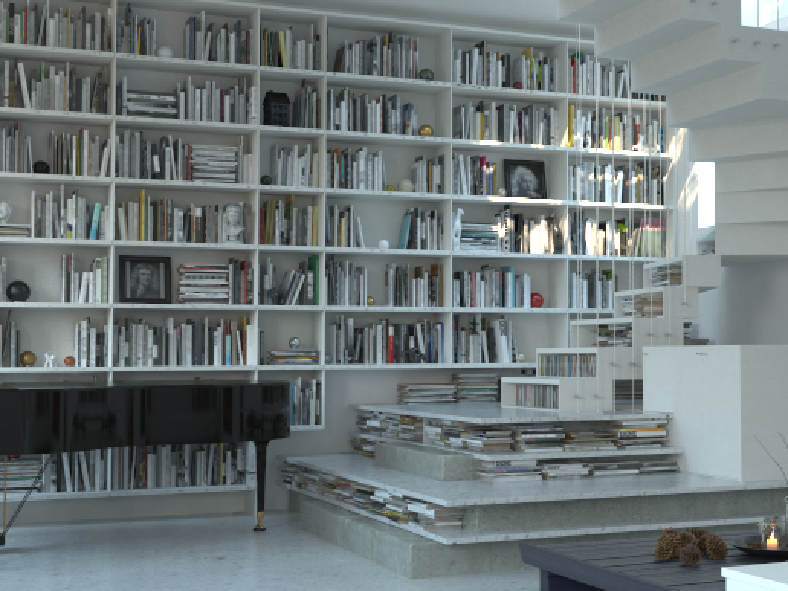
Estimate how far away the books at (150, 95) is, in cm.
822.0
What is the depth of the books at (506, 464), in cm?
679.3
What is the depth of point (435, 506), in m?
6.207
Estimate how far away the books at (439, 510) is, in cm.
621.3
